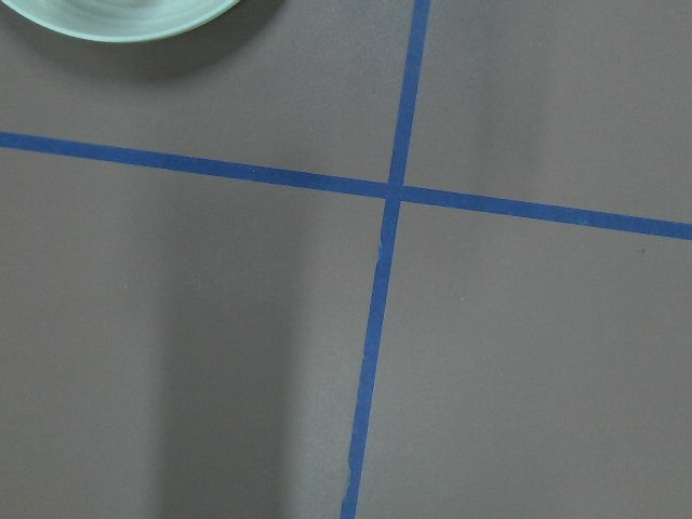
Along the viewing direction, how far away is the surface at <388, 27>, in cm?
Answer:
Approximately 31.9 centimeters
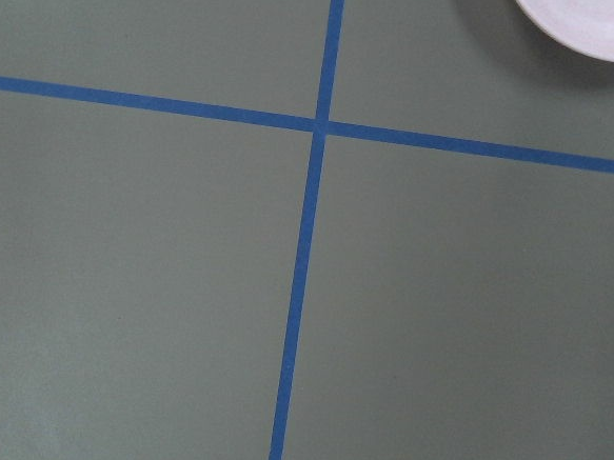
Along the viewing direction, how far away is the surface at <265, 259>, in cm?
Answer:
Approximately 37.4 centimeters
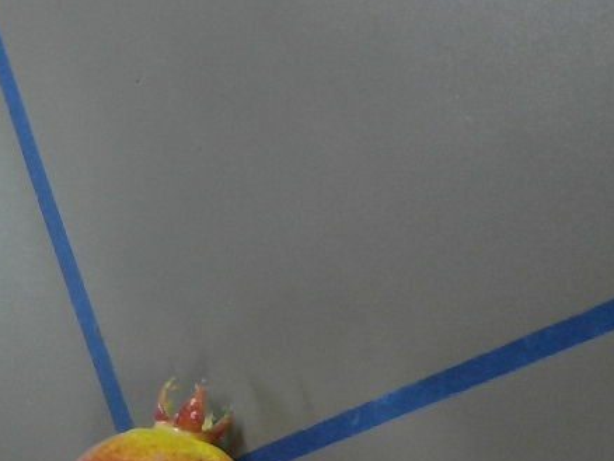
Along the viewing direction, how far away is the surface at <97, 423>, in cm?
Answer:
Approximately 31.5 centimeters
